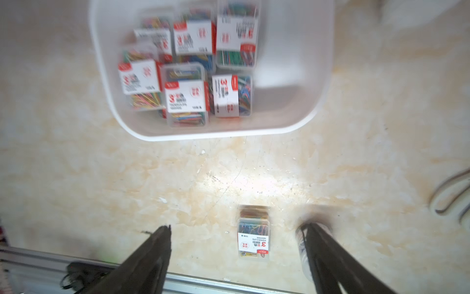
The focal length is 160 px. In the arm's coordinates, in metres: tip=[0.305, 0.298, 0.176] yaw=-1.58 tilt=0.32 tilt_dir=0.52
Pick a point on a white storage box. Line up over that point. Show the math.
White storage box: at (294, 61)
Spot straight below the gripper: (255, 158)
Offset right in the image: about 0.048 m
Offset up in the image: about 0.126 m
Image right, in the arm's axes = (cos(yaw), sin(yaw)) = (cos(-1.58), sin(-1.58)) = (-0.009, -1.000)
Image up, in the arm's axes = (-sin(yaw), cos(yaw)) = (1.000, -0.009)
Move = offset right * image right + offset up * image up = 0.048 * (-0.009, -1.000) + 0.126 * (1.000, -0.009) = (0.126, -0.049) m
Target = tip + move = (0.305, 0.298) + (0.126, -0.049) = (0.431, 0.249) m
Length of the move = sqrt(0.126^2 + (-0.049)^2) = 0.135 m
Lined up before moving (within 0.02 m)? 0.135 >= 0.02, so no
